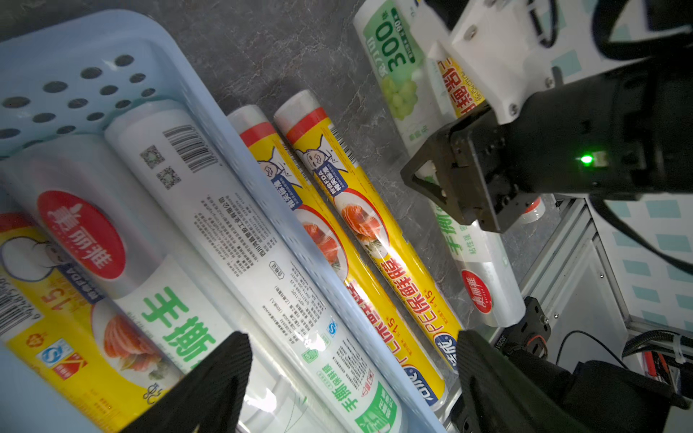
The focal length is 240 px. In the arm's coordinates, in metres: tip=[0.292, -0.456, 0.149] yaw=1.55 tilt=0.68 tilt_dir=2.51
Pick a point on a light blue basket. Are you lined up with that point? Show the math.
Light blue basket: at (104, 62)
Going straight down, the gripper lands at: (298, 295)
Error right in the image ≈ -0.098 m
Error up in the image ≈ 0.115 m
Image right, in the arm's axes = (cos(yaw), sin(yaw)) = (cos(1.55), sin(1.55)) = (0.021, 1.000)
Image up, in the arm's axes = (-sin(yaw), cos(yaw)) = (-1.000, 0.021)
Move = error right · image right + error up · image up = -0.098 · (0.021, 1.000) + 0.115 · (-1.000, 0.021) = (-0.117, -0.096) m
Goal = tip + move = (0.292, -0.456) + (-0.117, -0.096) = (0.175, -0.552) m
Distance to move = √((-0.117)² + (-0.096)²) = 0.151 m
Lined up (within 0.02 m)? 0.151 ≥ 0.02, so no
